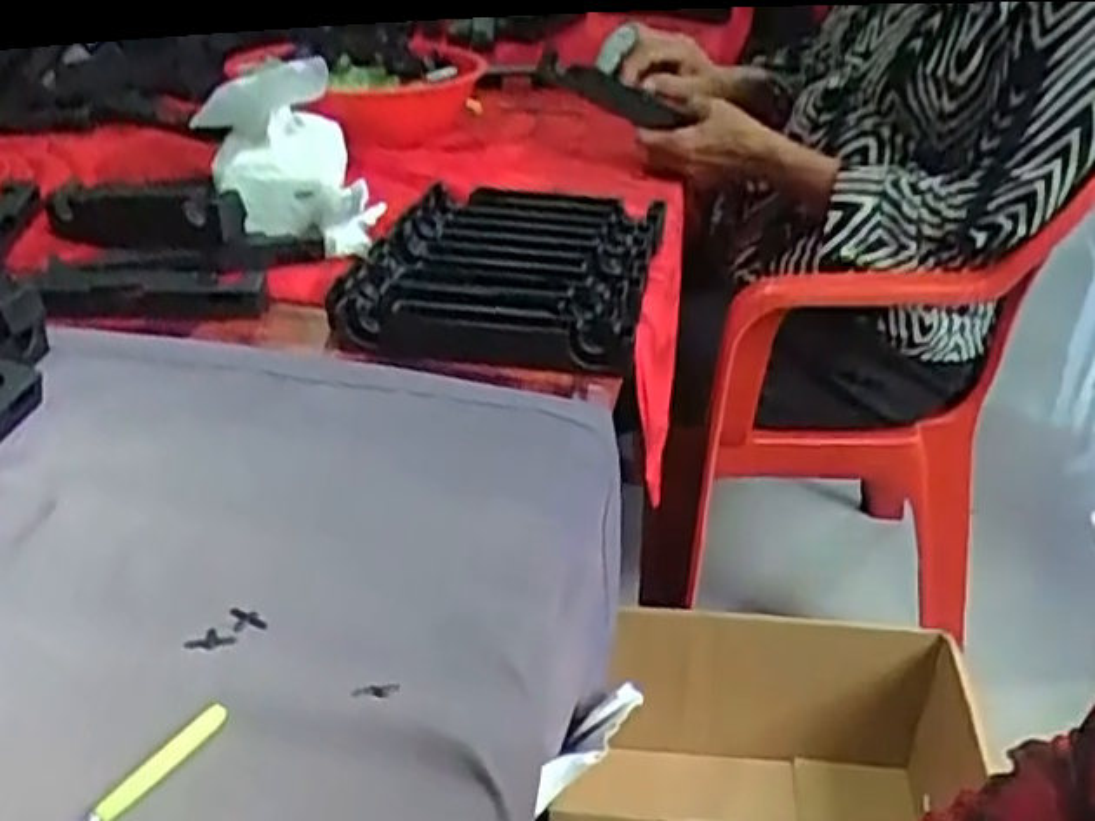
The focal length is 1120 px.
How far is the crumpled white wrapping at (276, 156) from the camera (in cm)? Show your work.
Edges: (264, 64), (346, 258)
True size ~ 16.2 cm
Size in the image = sqrt((346 - 264)**2 + (258 - 64)**2) = 211 px
Depth = focal length * true size / size in the image = 1120 * 16.2 / 211 = 86.0 cm
